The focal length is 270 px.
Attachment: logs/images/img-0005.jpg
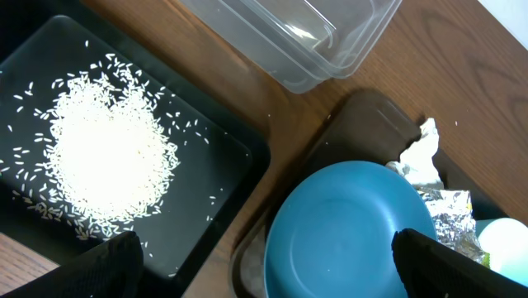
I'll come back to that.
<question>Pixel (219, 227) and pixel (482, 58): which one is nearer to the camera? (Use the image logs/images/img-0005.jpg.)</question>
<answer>Pixel (219, 227).</answer>
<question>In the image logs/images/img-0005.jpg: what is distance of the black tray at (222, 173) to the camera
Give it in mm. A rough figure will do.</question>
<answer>~289 millimetres.</answer>
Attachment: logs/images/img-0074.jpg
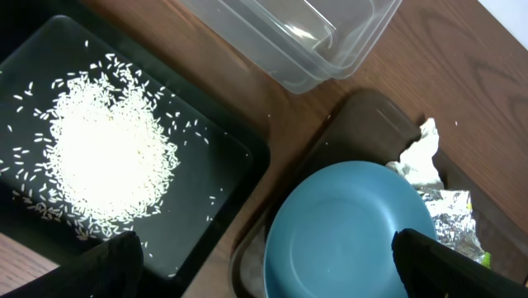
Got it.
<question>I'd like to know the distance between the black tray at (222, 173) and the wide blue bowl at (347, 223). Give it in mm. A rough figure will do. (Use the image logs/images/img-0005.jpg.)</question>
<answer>~158 millimetres.</answer>
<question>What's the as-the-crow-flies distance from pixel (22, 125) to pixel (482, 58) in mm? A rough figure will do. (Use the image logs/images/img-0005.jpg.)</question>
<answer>~605 millimetres.</answer>
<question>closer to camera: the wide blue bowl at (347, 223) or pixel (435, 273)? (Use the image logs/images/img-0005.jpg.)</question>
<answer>Pixel (435, 273).</answer>
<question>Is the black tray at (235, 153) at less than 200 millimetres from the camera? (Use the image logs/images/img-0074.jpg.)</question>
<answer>Nope.</answer>
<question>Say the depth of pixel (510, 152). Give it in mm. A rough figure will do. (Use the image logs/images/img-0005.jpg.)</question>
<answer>~413 millimetres.</answer>
